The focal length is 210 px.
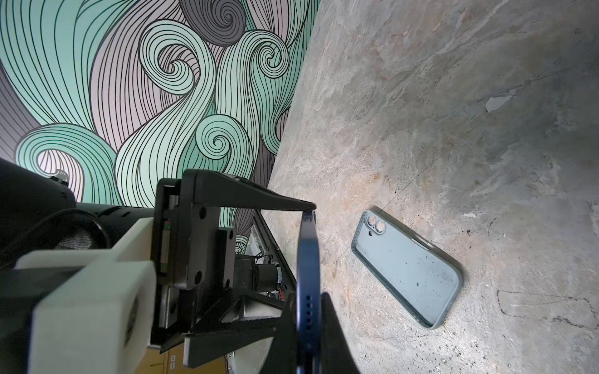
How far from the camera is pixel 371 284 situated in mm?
313

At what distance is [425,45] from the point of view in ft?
0.990

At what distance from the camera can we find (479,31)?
0.801 feet

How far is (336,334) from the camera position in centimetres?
7.1

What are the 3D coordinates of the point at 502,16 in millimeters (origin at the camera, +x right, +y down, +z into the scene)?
(210, -171, 228)

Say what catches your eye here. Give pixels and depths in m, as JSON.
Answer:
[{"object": "case", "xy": [408, 269], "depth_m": 0.267}, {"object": "phone", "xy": [308, 269], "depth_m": 0.068}]

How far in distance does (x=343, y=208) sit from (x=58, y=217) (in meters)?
0.343

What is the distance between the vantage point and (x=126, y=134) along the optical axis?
0.572 metres

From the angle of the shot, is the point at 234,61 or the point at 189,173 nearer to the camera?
the point at 189,173

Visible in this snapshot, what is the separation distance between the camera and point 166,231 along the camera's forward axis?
130 mm

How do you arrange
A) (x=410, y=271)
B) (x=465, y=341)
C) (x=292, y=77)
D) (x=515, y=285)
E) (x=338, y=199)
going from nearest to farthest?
1. (x=515, y=285)
2. (x=465, y=341)
3. (x=410, y=271)
4. (x=338, y=199)
5. (x=292, y=77)

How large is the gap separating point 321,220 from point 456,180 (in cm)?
26.0

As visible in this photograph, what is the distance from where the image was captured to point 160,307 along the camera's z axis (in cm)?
13.1

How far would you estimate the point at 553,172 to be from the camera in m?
0.177

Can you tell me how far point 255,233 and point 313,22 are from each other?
2.270 ft

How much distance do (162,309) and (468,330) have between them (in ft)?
0.880

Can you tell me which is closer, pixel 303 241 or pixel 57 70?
pixel 303 241

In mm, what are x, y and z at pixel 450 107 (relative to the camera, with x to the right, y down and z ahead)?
(174, -89, 259)
